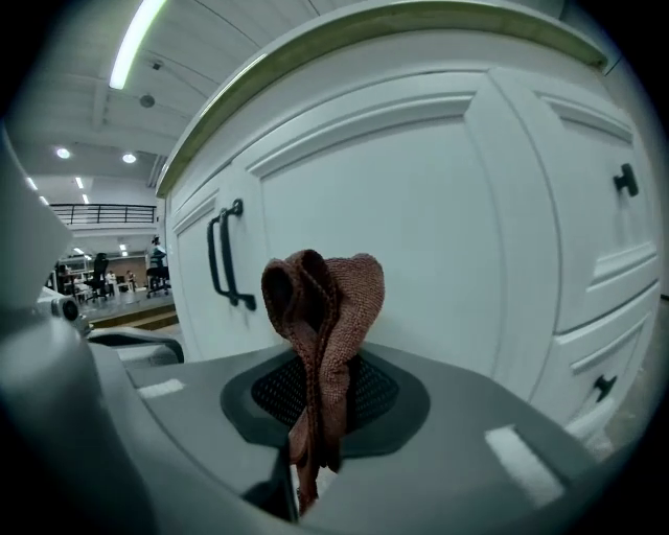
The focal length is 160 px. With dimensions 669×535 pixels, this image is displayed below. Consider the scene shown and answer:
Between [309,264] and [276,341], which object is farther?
[276,341]

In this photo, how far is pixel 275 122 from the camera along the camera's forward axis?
0.432ft

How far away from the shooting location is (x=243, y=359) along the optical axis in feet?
0.209

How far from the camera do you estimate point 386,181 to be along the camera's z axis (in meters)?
0.102

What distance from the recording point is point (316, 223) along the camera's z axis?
0.126 metres

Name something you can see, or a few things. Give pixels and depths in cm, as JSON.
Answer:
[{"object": "reddish-brown cloth", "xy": [326, 297], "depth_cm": 7.7}]

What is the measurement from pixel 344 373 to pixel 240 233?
16.4cm

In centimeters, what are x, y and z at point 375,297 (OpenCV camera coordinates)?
(2.3, 1.9, 8.1)

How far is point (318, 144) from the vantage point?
0.385ft

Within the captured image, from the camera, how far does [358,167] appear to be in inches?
4.28

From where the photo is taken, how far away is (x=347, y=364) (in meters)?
0.075

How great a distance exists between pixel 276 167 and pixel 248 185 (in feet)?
0.133

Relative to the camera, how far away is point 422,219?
0.094 m

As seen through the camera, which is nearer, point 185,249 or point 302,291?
point 302,291

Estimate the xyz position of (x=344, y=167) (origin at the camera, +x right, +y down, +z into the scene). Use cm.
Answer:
(0.9, -7.4, 11.3)

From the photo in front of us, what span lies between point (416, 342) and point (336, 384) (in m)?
0.067

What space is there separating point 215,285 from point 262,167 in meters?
0.140
